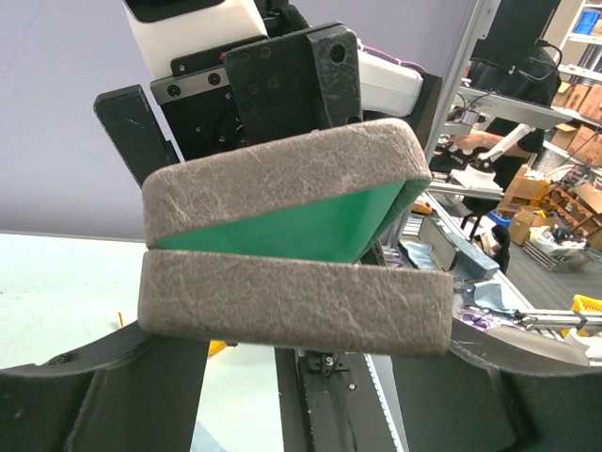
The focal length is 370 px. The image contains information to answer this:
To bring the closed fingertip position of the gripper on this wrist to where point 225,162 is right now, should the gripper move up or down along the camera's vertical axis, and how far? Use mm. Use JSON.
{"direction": "up", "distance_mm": 32}

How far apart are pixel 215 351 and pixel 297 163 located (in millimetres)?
66

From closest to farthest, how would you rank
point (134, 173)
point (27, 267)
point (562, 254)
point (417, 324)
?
point (417, 324) → point (134, 173) → point (27, 267) → point (562, 254)

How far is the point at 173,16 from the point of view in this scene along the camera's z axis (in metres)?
0.17

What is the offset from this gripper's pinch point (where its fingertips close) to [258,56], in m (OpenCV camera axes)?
(-0.020, -0.100, 0.025)

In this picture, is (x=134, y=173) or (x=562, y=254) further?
(x=562, y=254)

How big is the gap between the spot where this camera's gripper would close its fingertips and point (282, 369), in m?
0.50

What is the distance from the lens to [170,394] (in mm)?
79

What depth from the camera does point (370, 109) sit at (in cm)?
44.2

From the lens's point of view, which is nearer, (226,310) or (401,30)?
(226,310)

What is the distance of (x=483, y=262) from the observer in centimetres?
92.6

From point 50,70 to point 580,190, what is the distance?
4.15 metres

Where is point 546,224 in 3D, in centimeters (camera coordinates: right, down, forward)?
(200.9, -3.5, 302.6)

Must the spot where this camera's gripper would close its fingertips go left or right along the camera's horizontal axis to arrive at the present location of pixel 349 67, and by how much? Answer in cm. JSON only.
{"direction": "right", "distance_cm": 2.3}

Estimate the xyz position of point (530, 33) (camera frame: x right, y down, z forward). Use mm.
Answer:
(521, -449, 836)

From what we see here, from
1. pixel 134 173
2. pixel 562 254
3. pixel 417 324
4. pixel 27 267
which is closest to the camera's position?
pixel 417 324

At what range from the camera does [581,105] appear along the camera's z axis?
381.2cm

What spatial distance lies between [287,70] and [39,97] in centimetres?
73.6

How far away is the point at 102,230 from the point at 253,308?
90.4 centimetres

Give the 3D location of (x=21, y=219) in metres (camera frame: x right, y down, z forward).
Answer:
(-0.630, -0.020, 0.809)

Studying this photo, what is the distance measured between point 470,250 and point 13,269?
1002mm

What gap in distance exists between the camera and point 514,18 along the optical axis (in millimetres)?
835

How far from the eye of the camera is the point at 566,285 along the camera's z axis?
8.571 ft

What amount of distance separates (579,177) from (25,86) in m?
4.38

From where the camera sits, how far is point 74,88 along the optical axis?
0.69 meters

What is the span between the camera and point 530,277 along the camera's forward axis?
2.62m

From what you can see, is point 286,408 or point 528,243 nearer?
point 286,408
